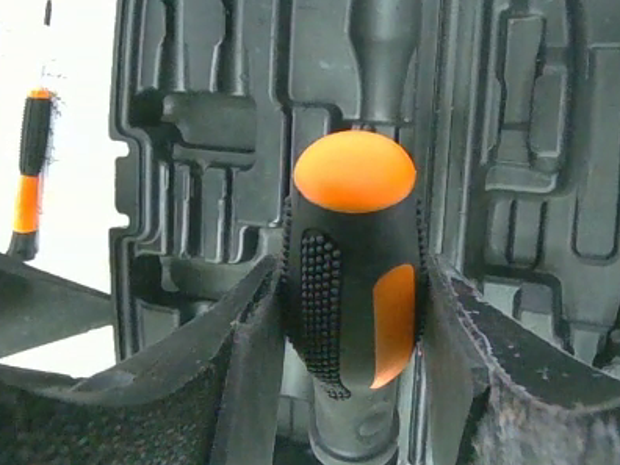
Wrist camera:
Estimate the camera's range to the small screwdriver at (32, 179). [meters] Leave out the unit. 0.340
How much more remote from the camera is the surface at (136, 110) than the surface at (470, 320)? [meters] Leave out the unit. 0.182
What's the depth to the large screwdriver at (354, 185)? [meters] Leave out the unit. 0.109
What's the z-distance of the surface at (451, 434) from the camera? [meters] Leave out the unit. 0.099
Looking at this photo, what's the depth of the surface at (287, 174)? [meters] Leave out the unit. 0.257
